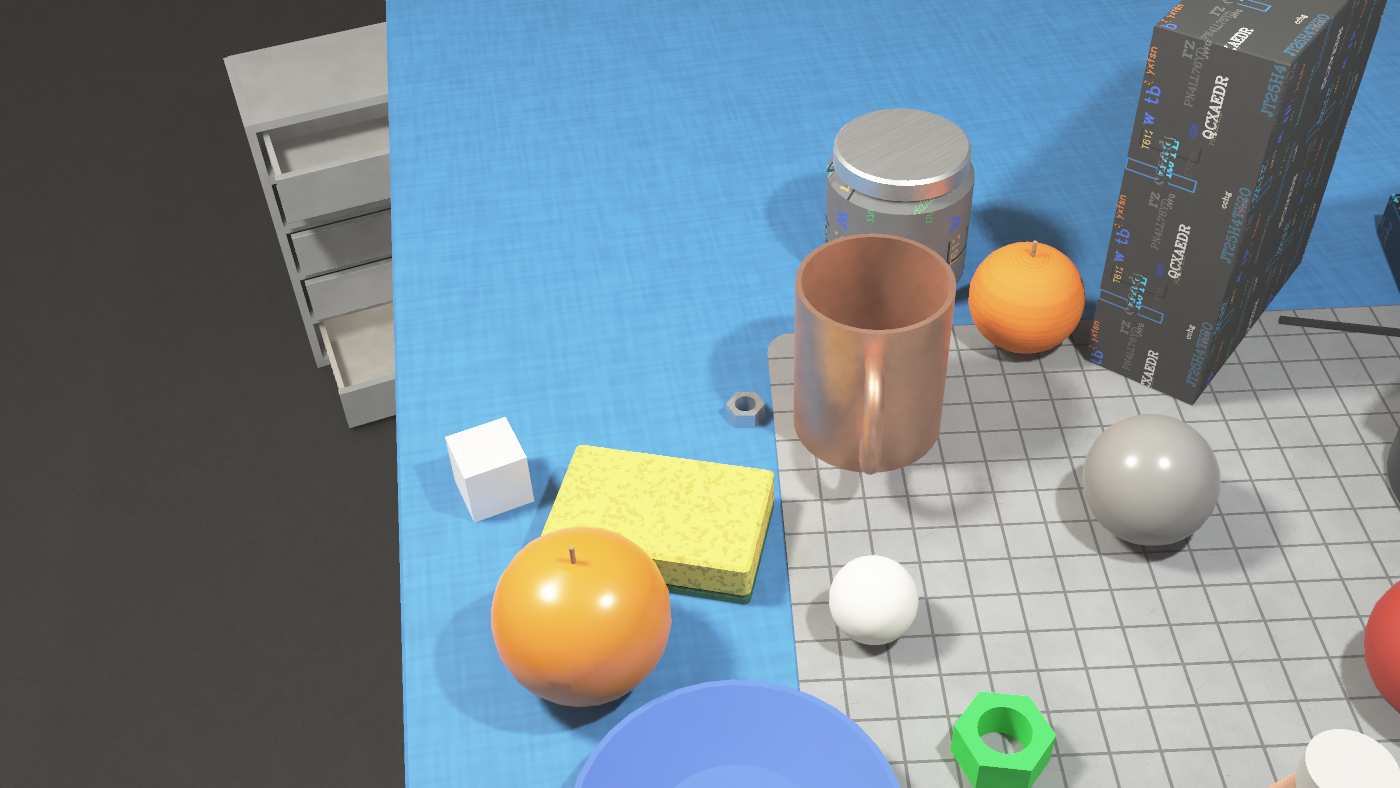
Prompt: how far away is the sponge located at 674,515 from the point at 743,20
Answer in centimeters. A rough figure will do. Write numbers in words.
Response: fifty-seven centimetres

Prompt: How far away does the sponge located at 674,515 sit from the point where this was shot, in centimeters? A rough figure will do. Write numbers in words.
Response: seventy-one centimetres

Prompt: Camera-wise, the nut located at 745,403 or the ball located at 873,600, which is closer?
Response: the ball

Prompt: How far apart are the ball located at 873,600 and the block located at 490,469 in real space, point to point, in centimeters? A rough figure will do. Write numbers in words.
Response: twenty-one centimetres

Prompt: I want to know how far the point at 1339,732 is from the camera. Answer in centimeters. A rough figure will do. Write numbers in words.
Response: forty-seven centimetres

